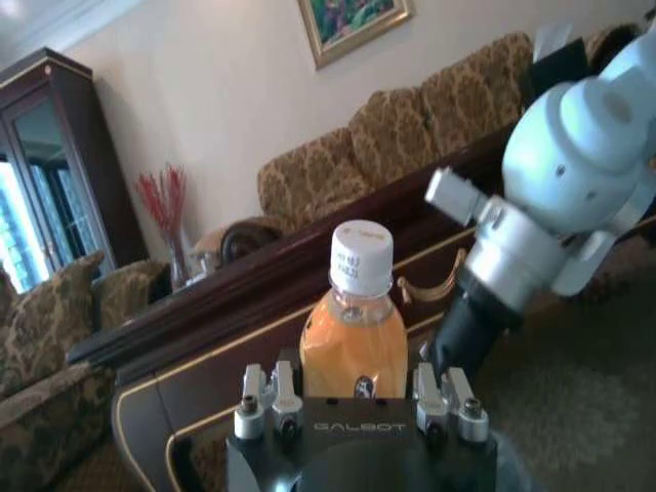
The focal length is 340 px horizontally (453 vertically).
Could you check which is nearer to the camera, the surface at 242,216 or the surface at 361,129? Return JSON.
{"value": "surface at 361,129"}
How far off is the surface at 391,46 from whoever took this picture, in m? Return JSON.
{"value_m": 2.44}
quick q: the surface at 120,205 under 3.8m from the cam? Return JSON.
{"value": true}
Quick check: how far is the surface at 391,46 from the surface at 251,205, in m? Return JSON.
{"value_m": 1.39}
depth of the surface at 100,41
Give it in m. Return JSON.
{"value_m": 2.69}
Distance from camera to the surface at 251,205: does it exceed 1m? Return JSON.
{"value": true}
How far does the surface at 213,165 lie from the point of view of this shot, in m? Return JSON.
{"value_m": 2.68}
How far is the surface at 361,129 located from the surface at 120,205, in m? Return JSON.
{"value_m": 1.93}
